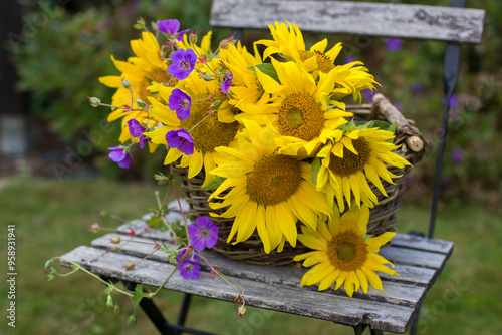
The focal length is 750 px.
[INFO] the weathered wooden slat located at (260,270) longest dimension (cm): 43.1
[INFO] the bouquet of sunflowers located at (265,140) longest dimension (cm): 40.7
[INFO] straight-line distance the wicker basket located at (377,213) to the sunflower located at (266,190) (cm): 17.1
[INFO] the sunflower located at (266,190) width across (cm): 14.3
